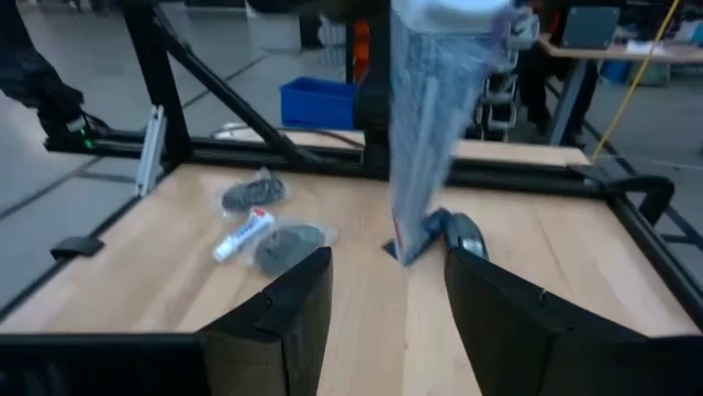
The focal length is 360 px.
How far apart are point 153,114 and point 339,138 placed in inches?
13.10

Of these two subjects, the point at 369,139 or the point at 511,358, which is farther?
the point at 369,139

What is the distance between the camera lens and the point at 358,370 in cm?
32.8

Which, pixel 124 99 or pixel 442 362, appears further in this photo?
pixel 124 99

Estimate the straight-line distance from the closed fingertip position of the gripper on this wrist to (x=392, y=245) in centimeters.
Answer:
35.7

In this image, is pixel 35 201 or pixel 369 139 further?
pixel 35 201

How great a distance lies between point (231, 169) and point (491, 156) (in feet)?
1.551

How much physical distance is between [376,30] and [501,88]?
1.799 m

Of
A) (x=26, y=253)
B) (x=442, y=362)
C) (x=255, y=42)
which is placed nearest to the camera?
(x=442, y=362)

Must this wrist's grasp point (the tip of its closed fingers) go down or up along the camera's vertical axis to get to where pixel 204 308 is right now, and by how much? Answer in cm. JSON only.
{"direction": "down", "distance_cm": 10.0}

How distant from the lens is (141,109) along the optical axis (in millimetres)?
2794

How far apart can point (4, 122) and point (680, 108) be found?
5.672 meters

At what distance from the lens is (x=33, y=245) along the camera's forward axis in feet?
5.513

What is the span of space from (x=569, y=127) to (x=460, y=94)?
9.078ft

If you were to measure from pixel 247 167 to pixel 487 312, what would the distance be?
1.961ft

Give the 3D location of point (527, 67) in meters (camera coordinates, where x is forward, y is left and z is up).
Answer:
(2.095, -1.036, 0.786)

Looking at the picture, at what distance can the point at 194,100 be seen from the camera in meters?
3.072

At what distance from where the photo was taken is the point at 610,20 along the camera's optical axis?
171.4 centimetres

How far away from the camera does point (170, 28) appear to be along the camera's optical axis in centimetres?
53.3

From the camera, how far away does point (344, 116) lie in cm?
226.5

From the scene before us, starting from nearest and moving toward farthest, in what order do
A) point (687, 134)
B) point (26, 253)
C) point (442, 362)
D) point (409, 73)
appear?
1. point (409, 73)
2. point (442, 362)
3. point (26, 253)
4. point (687, 134)

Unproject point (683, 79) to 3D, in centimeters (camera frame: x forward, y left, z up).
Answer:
(379.8, -356.7, 129.8)

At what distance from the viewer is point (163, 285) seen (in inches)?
16.15

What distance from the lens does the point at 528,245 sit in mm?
467

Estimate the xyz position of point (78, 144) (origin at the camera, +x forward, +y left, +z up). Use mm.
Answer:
(669, 525, 105)

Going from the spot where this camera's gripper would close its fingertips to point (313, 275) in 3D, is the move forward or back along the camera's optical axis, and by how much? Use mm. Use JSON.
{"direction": "back", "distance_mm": 26}

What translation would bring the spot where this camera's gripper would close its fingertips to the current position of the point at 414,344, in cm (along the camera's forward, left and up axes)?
(24.0, -5.0, -12.4)
